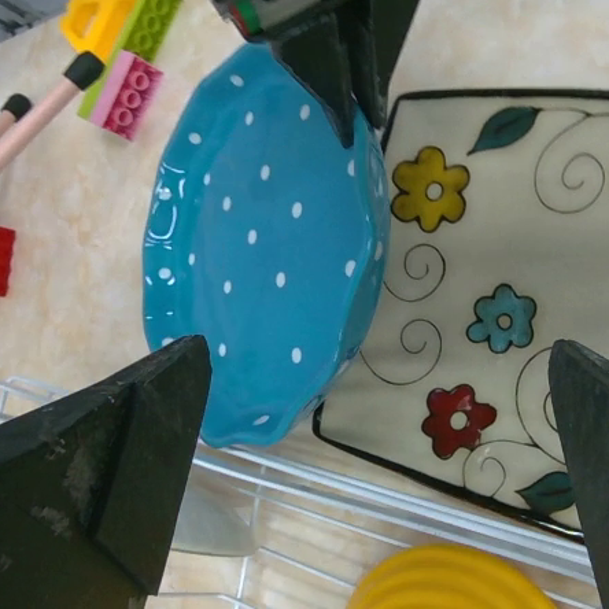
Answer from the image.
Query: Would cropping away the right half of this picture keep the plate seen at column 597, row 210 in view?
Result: no
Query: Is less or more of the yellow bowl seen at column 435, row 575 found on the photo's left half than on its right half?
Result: less
